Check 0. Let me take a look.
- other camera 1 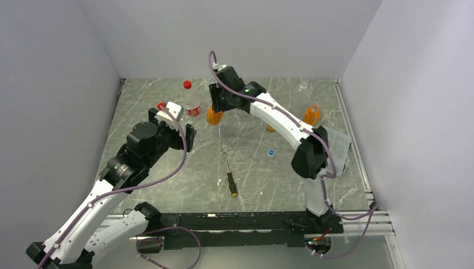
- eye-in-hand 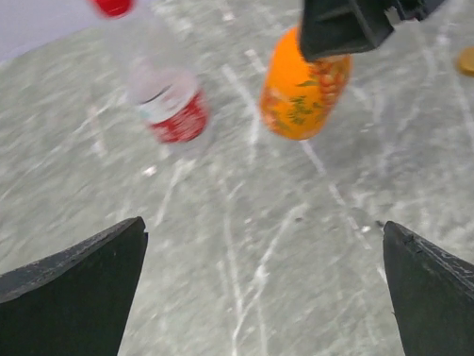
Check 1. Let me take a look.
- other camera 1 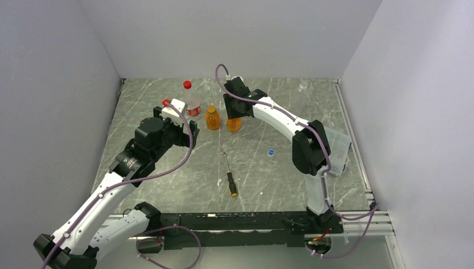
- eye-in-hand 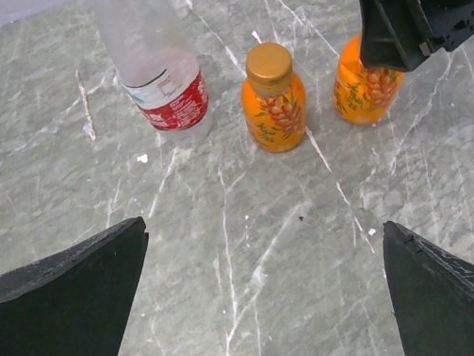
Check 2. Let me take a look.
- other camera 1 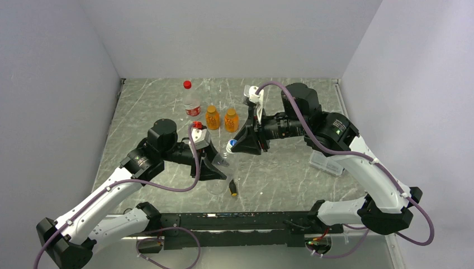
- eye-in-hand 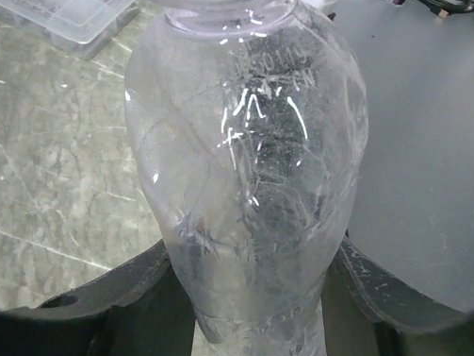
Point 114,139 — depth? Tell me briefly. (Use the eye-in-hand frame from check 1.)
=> Depth: 481 mm.
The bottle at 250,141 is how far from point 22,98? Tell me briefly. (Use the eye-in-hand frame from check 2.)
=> They're about 492 mm apart.
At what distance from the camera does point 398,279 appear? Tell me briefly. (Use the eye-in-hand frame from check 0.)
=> Its depth is about 123 mm.
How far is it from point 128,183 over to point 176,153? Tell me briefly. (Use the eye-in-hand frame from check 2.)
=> approx 393 mm
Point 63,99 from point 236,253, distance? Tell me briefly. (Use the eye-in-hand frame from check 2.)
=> About 475 mm.
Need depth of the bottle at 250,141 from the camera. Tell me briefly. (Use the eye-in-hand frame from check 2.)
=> Approximately 75 mm.
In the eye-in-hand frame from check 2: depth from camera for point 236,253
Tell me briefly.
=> 84 mm or so.
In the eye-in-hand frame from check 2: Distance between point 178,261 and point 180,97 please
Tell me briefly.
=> My estimate is 38 mm.
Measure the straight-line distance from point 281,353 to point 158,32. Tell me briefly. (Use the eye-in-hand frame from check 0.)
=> roughly 314 mm
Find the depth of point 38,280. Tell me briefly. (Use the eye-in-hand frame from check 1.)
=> Its depth is about 94 mm.
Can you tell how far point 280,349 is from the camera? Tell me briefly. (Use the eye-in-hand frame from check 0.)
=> About 390 mm.
